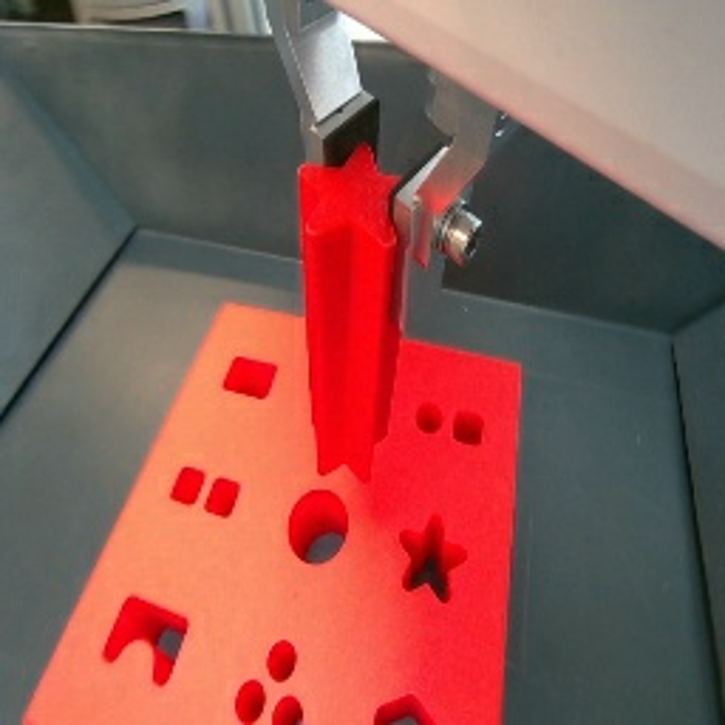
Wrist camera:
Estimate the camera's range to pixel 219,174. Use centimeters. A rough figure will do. about 43 centimeters
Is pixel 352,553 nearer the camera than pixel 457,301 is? yes
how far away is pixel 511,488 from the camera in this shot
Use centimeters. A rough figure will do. about 26 centimeters
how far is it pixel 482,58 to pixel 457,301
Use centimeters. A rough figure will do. about 34 centimeters
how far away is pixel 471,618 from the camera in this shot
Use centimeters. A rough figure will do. about 23 centimeters
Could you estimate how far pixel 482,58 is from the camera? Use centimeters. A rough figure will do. about 7 centimeters
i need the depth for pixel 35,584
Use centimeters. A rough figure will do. about 30 centimeters
